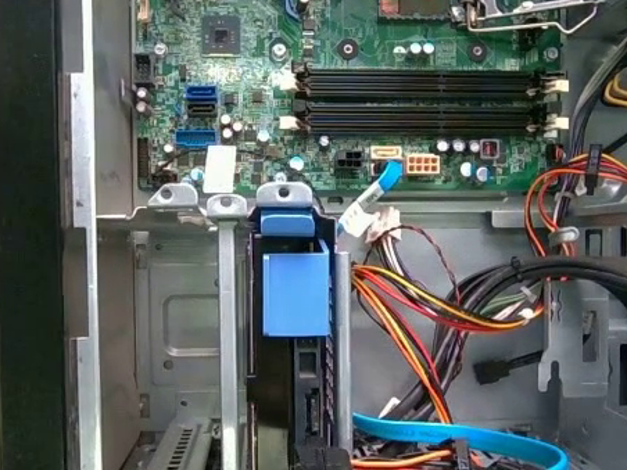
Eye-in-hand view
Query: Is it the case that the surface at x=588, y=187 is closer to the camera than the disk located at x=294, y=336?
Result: No.
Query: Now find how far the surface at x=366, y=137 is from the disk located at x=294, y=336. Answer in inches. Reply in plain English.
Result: Taking depth into account, the disk located at x=294, y=336 and the surface at x=366, y=137 are 6.8 inches apart.
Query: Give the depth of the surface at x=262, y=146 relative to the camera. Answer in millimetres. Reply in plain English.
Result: The depth of the surface at x=262, y=146 is 310 millimetres.
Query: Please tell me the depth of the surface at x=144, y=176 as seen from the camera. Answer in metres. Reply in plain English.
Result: The z-distance from the camera to the surface at x=144, y=176 is 0.303 metres.
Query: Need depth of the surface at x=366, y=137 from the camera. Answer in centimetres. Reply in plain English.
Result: Relative to the camera, the surface at x=366, y=137 sits at a depth of 31.6 centimetres.
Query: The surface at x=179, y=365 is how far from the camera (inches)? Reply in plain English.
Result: From the lens, the surface at x=179, y=365 is about 12.5 inches away.
